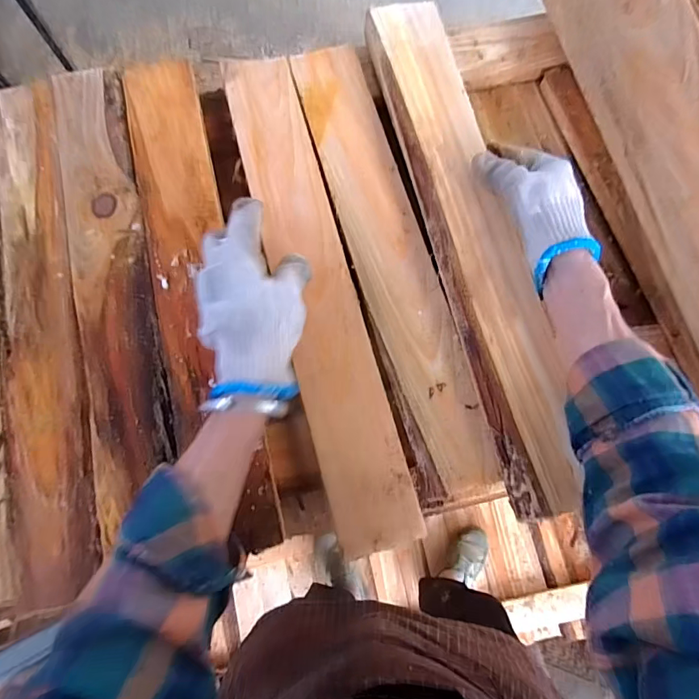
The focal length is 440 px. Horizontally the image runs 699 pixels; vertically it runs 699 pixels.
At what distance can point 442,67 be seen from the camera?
44.2 centimetres

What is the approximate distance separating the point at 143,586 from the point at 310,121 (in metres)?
0.430

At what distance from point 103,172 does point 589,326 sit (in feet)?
1.526

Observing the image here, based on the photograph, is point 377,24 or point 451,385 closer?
point 451,385

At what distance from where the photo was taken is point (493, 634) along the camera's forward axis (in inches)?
23.56

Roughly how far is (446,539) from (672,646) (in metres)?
1.026

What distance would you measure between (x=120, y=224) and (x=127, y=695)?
1.225 feet

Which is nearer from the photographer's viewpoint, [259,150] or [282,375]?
[282,375]

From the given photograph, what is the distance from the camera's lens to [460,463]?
1.198ft

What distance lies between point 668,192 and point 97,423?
532mm

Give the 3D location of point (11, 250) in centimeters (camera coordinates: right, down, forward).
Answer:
(-31.8, -9.3, 40.7)

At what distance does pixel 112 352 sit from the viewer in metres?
0.384

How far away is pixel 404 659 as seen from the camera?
0.377 meters

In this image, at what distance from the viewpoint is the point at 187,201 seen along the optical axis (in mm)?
424

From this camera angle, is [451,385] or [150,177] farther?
[150,177]

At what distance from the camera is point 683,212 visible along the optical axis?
0.380 meters

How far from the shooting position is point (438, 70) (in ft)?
1.451

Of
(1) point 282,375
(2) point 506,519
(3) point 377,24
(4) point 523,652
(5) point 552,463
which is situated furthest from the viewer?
(2) point 506,519

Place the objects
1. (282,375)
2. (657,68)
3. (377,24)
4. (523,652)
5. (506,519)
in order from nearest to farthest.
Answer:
(282,375) < (657,68) < (377,24) < (523,652) < (506,519)

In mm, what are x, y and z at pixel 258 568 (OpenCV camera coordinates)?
(-237, 568, 1112)

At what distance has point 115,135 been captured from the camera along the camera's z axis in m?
0.443

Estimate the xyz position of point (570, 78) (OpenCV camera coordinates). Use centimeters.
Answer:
(23.8, -29.0, 48.0)

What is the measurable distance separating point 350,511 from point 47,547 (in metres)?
0.244
